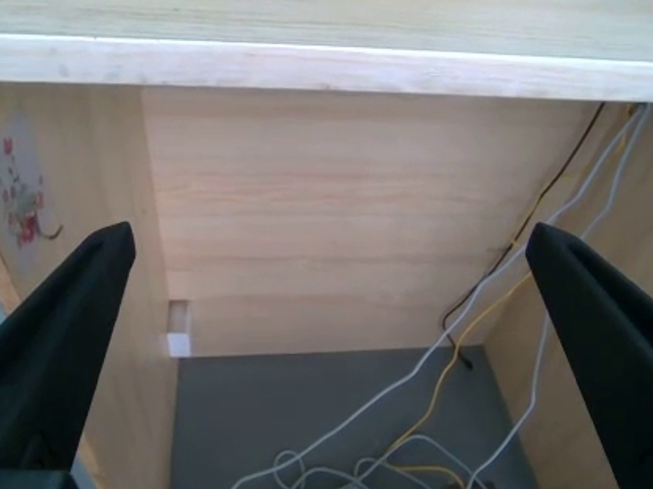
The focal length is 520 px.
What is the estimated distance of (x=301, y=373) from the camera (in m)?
1.12

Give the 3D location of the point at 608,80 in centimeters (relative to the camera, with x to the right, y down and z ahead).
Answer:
(12.6, -7.3, 24.5)

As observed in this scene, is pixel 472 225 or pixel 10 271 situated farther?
pixel 472 225

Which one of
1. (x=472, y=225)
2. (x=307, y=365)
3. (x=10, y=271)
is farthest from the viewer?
(x=307, y=365)

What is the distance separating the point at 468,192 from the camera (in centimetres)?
91.9

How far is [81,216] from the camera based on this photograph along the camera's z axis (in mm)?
433

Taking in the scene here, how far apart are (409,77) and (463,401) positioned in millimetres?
1046

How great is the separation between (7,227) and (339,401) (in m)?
0.89

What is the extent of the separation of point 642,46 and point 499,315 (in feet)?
3.24

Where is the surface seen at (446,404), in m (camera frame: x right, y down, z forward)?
(0.255, 0.350, 1.139)

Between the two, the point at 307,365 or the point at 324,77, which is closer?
the point at 324,77

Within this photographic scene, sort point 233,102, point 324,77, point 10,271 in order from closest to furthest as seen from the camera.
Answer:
point 324,77, point 10,271, point 233,102

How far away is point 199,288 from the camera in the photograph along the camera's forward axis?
3.203 feet

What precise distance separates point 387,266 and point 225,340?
14.98 inches

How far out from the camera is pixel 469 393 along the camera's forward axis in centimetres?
116.5

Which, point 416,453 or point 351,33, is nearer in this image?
point 351,33

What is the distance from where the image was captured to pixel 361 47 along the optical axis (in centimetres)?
22.1

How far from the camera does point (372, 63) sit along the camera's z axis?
22.2 cm

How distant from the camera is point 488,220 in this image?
3.210 feet

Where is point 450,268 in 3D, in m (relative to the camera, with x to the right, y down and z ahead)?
(0.243, 0.049, 1.054)

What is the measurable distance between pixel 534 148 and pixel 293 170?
393 mm

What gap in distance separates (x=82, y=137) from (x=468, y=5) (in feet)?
1.07

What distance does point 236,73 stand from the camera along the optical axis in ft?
0.72
